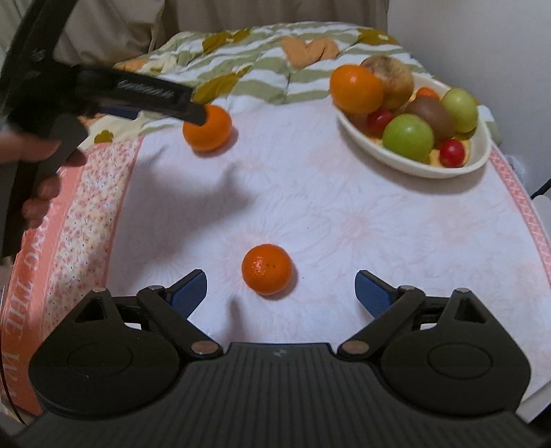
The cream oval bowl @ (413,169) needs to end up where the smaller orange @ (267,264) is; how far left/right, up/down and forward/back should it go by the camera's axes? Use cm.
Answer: left: 12.9 centimeters, then down: 7.5 centimeters, then back: 3.3 centimeters
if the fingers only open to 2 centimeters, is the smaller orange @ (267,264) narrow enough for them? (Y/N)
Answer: N
